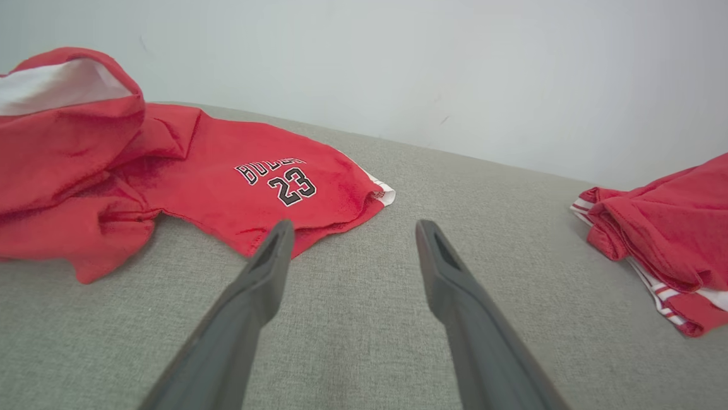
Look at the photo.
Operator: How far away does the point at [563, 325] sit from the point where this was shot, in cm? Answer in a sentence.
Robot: It's roughly 22.5 cm from the lens.
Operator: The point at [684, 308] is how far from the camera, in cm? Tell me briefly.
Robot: 25.4 cm.
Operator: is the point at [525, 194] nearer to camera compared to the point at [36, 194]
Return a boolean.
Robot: False
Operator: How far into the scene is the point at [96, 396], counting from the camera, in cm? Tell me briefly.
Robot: Somewhere near 13.4 cm.
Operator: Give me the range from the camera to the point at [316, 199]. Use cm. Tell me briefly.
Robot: Roughly 25.4 cm from the viewpoint.
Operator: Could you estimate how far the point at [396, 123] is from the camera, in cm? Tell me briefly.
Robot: 61.6 cm, roughly.
